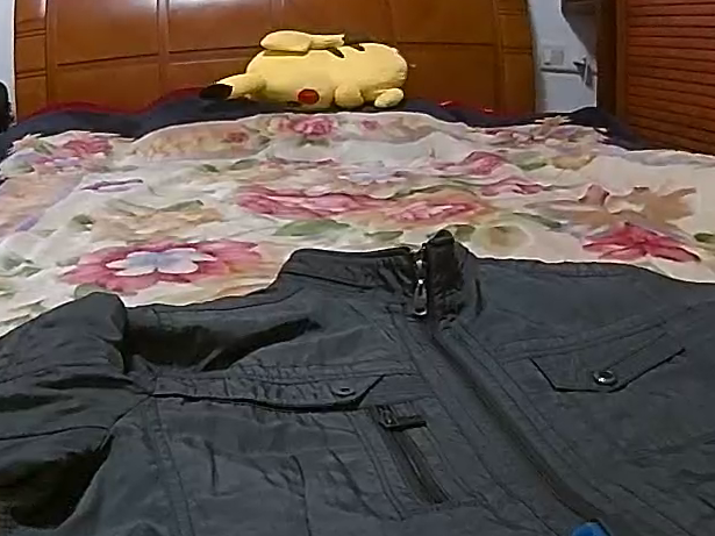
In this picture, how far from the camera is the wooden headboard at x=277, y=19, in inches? 72.4
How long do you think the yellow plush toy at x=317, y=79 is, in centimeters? 39.8
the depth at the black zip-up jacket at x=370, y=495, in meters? 0.332
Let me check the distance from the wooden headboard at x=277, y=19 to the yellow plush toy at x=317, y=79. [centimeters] 31.3
